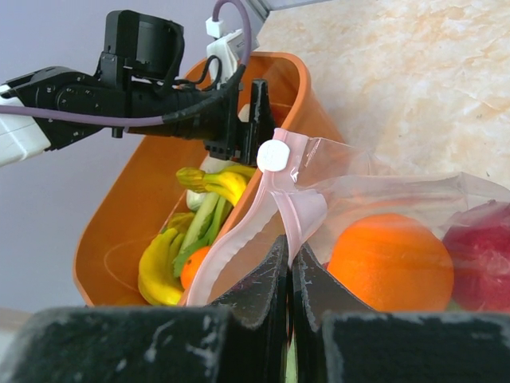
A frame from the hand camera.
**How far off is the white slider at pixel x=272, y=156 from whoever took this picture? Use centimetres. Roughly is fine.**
16 centimetres

